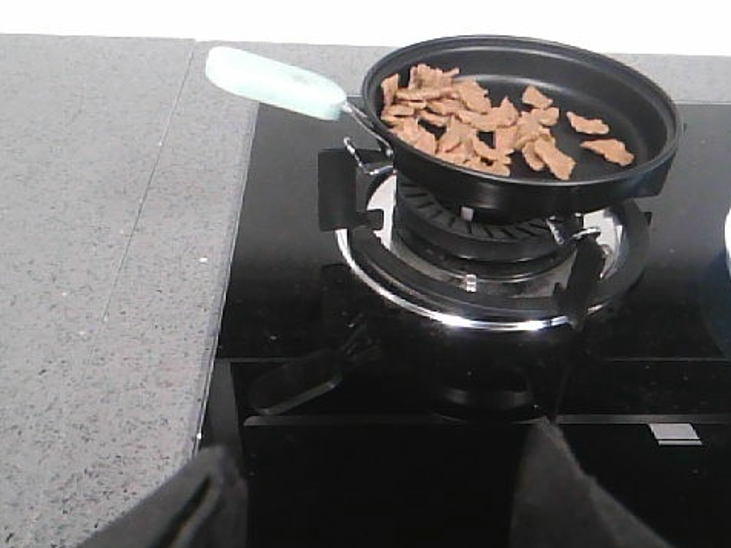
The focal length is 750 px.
Say which is nearer to the lens: the pale green handle or the black frying pan at (585, 83). Answer in JSON.
=> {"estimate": "pale green handle"}
So how far is the black frying pan at (585, 83) from the pale green handle at (241, 72), in millimetres? Answer in JSON.
=> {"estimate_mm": 212}
What's the span of the pale green handle along its longest direction, in millimetres? Answer in JSON.
=> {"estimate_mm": 63}
